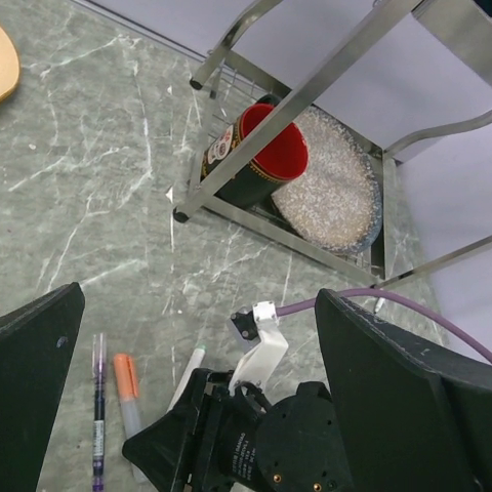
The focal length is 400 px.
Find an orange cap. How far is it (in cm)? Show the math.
Location: (124, 363)
Edge pixels: (122, 354), (129, 397)
Size in pixels = √((129 − 122)² + (397 − 354)²) = 44 px
Real size ≈ 4.2 cm
Depth = focal length × real size ÷ size in pixels = 400 × 4.2 ÷ 44 = 38.2 cm
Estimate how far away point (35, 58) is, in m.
0.513
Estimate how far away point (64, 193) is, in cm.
45.8
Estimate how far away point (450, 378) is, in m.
0.068
